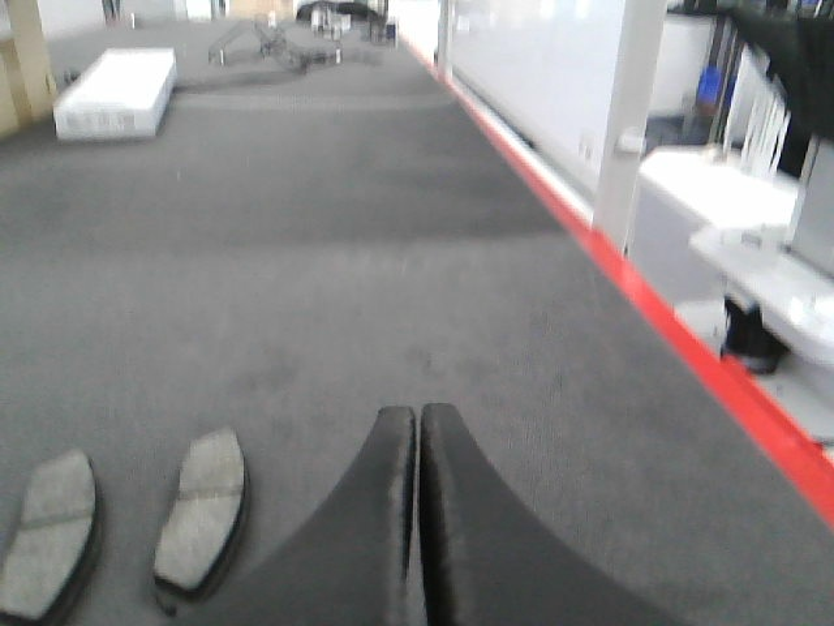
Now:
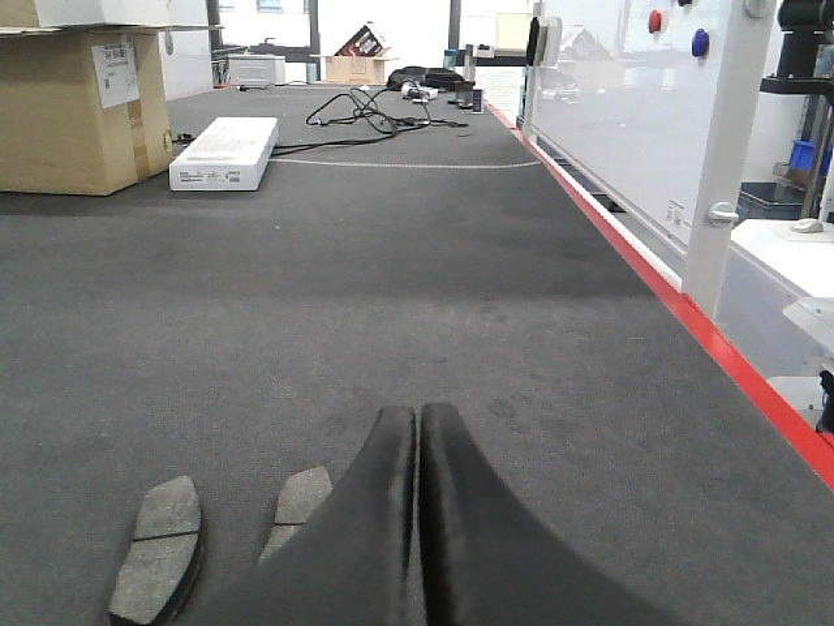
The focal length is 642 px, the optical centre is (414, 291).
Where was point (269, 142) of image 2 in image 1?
[166, 83]
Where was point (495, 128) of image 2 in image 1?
[410, 65]
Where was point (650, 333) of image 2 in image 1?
[564, 270]
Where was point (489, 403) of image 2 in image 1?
[404, 351]
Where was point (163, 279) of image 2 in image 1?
[49, 238]
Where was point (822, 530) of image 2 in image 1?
[724, 453]
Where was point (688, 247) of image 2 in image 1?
[598, 181]
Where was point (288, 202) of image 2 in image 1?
[190, 148]
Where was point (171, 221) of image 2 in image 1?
[57, 172]
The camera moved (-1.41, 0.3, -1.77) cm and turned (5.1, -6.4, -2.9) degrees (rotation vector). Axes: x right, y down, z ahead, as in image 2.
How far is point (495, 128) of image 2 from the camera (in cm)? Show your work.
Match in image 1: (410, 65)
Lens distortion: small
Corrected for the turn = (410, 65) rotated by (-5.1, 6.4, 2.9) degrees = (491, 128)
Disparity in x = 491 - 495 = -4 px, too small to triangulate
Depth by eye ≈ 189.6 cm
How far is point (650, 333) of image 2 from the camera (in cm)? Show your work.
Match in image 1: (564, 270)
Lens distortion: small
Corrected for the turn = (564, 270) rotated by (-5.1, 6.4, 2.9) degrees = (642, 337)
Disparity in x = 642 - 650 = -8 px, too small to triangulate
Depth by eye ≈ 60.6 cm
